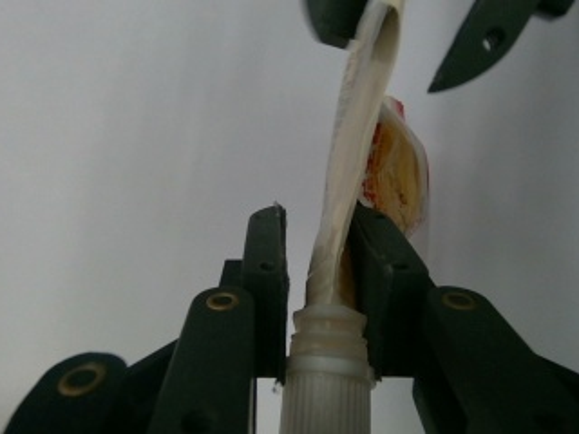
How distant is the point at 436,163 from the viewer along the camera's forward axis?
221 millimetres

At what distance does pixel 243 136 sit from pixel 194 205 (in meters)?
0.053

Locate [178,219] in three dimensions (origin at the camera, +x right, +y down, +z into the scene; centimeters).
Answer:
(-7.0, 0.2, 24.3)

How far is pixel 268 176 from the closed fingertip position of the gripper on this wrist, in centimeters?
12.9

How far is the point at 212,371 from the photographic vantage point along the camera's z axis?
5.6 cm

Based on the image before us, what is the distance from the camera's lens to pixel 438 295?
0.073 meters

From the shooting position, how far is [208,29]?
26.3cm

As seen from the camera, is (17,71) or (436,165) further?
(17,71)

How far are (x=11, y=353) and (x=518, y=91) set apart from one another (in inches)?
13.63

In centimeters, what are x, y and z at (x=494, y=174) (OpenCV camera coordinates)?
(11.0, -2.3, 21.5)

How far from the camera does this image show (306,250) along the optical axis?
0.226m

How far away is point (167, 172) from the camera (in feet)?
0.820

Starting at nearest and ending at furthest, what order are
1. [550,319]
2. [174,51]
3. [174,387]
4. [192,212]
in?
[174,387] < [550,319] < [192,212] < [174,51]

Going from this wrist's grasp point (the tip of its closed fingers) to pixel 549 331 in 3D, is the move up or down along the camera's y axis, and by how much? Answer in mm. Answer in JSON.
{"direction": "down", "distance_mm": 49}

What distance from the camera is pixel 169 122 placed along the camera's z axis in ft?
0.841

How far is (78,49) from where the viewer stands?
280 mm

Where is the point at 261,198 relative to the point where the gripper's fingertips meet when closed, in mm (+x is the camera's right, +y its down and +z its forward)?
(-22, -19, 122)

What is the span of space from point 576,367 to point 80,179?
30.4cm

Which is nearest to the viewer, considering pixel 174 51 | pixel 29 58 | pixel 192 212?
pixel 192 212

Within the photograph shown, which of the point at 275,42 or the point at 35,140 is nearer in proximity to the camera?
the point at 275,42

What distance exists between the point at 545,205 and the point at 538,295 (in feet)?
0.154

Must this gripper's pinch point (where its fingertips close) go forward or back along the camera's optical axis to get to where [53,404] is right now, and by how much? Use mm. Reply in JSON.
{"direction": "back", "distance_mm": 61}

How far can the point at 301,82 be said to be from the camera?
0.245 m

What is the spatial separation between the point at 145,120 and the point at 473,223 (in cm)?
21.1

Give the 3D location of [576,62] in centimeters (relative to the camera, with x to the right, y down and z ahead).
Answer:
(15.5, -8.4, 21.7)

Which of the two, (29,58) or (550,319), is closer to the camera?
(550,319)

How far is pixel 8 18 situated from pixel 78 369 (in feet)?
1.160
